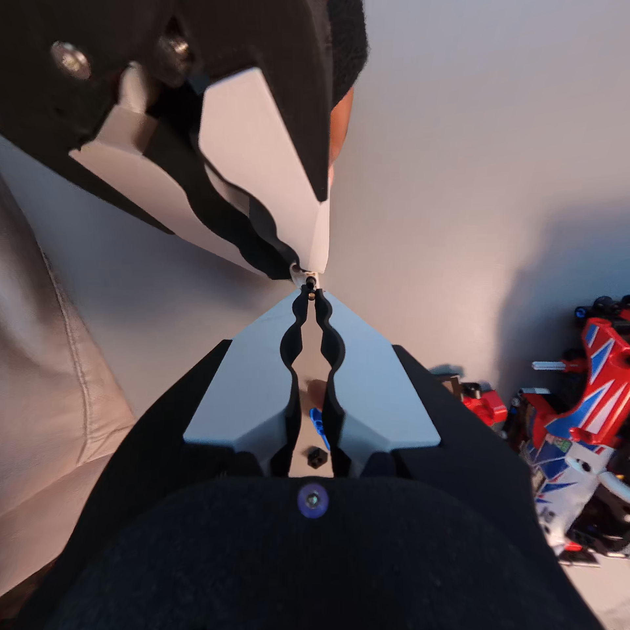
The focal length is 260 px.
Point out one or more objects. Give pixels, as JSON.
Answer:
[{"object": "tiny black plastic peg", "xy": [310, 282]}]

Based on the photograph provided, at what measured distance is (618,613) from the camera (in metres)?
0.302

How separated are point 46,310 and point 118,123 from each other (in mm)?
163

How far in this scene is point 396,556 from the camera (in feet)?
0.141

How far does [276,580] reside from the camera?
4.1 centimetres

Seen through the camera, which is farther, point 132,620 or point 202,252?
point 202,252

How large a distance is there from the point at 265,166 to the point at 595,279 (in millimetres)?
184

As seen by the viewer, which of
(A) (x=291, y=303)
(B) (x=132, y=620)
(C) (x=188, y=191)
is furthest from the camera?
(A) (x=291, y=303)

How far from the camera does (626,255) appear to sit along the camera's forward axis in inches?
5.46

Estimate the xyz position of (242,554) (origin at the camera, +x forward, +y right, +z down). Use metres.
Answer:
(0.043, -0.012, 0.039)

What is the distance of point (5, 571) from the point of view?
6.81 inches

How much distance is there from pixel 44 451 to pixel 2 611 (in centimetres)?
304.6

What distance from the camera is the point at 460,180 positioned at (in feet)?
0.431

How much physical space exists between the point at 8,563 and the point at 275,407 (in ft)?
0.845

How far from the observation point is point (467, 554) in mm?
43

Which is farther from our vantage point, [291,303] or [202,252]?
[202,252]

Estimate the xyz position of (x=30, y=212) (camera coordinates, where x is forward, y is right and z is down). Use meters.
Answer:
(0.160, -0.172, -0.062)

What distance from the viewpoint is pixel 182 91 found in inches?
3.46
